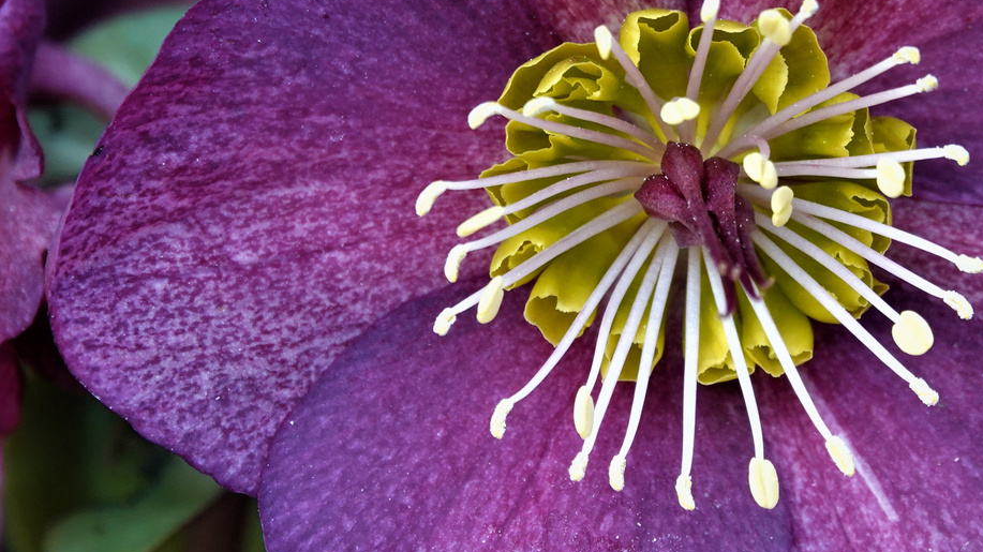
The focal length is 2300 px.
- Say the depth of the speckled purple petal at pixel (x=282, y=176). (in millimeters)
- 122 mm
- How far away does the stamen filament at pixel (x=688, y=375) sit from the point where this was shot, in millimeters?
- 124 mm
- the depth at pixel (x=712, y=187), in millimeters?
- 126 mm
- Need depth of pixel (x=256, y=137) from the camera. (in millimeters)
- 121 mm
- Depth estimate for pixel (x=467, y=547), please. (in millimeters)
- 122 mm
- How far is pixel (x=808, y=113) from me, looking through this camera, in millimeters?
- 127 mm
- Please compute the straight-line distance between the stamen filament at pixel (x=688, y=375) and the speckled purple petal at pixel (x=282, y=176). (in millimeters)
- 24 mm
